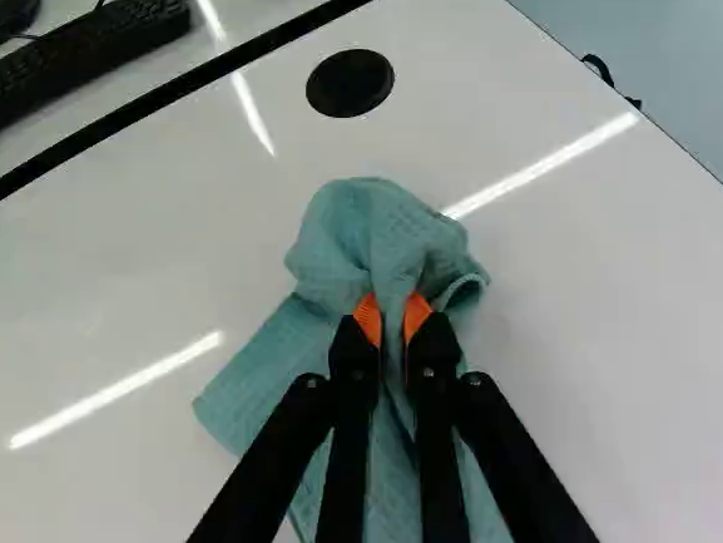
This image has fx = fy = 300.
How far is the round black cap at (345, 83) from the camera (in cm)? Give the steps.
Real size ≈ 9.1 cm
Endpoints: (306, 83), (394, 83)
Apparent size = 394 - 306 = 88 px
Depth = focal length · real size / apparent size = 300 · 9.1 / 88 = 31.0 cm
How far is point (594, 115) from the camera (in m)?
0.25
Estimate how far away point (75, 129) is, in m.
0.32
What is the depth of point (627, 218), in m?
0.22
